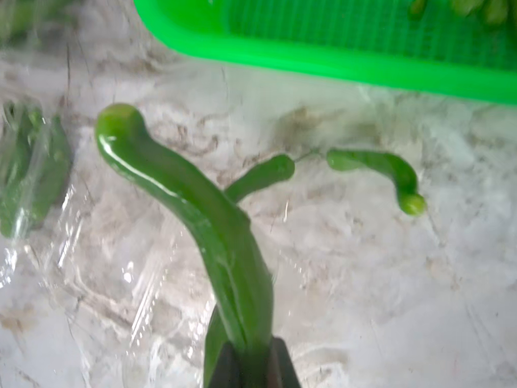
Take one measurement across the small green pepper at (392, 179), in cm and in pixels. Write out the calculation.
Actual size ≈ 6.8 cm
Edges: (345, 150), (422, 197)
Size in pixels = √((422 − 345)² + (197 − 150)²) = 90 px
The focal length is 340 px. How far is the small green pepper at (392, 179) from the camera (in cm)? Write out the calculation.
Depth = focal length × actual size / size in pixels = 340 × 6.8 / 90 = 25.7 cm
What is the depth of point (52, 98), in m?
0.380
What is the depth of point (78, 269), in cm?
35.5
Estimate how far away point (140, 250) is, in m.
0.337
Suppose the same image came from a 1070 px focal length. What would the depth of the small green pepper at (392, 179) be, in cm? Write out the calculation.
Depth = focal length × actual size / size in pixels = 1070 × 6.8 / 90 = 80.8 cm
